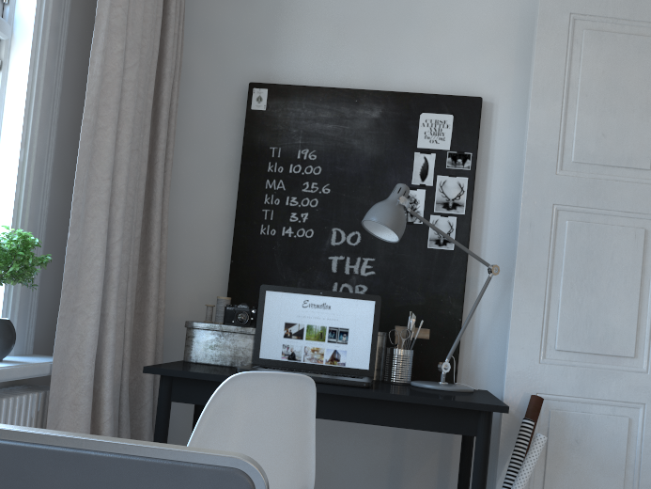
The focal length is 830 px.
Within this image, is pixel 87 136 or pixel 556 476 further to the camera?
pixel 556 476

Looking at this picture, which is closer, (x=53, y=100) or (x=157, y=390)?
(x=53, y=100)

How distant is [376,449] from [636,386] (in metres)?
1.02

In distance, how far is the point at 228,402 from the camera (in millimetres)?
2068

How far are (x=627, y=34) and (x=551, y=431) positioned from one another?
1.54 meters

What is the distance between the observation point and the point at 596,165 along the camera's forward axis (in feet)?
10.6

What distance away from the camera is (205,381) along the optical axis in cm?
269

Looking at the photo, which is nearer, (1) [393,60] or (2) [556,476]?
(2) [556,476]

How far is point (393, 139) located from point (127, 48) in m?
1.12

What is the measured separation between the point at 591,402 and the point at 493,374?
0.38m

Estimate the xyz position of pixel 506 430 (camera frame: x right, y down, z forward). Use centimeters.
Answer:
(68, 70, 312)

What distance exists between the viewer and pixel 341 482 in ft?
10.9

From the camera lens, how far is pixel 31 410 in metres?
2.53

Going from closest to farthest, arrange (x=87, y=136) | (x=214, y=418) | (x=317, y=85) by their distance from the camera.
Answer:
(x=214, y=418) < (x=87, y=136) < (x=317, y=85)

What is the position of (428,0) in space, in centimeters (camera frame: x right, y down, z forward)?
(42, -100, 349)

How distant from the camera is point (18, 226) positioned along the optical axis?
8.68ft

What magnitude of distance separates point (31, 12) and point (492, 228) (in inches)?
74.1

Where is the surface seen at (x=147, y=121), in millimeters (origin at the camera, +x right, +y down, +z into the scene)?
(-666, -459, 3129)

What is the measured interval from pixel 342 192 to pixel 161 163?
73cm

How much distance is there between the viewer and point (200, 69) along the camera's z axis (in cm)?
355

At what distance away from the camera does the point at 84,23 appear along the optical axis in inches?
121

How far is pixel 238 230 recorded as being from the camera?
11.2ft

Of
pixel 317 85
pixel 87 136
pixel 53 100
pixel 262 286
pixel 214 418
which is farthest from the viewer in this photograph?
pixel 317 85
